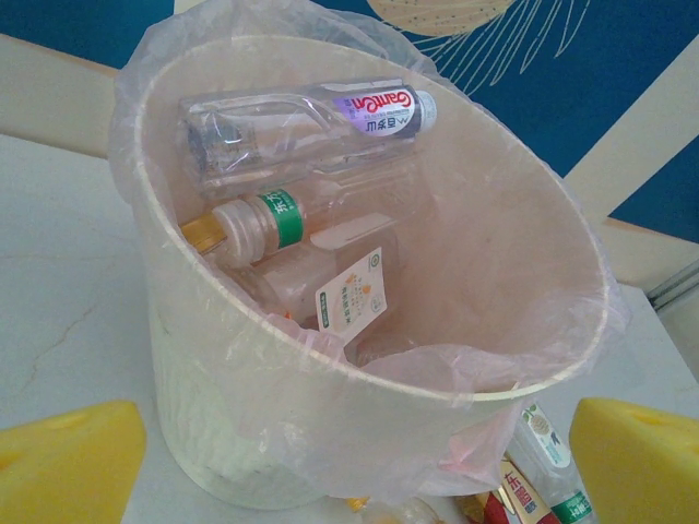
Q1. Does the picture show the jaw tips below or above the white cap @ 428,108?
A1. Below.

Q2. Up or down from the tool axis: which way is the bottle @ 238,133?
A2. Up.

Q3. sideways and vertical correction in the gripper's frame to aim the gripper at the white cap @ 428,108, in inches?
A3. Right by 2.1 in / up by 1.5 in.

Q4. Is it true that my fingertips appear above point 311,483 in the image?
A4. Yes.

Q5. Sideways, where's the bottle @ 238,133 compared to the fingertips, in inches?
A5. Left by 2.5 in.

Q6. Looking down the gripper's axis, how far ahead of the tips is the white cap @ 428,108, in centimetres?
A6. Approximately 25.8 cm.

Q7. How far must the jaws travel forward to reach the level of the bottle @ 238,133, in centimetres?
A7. Approximately 16.9 cm.

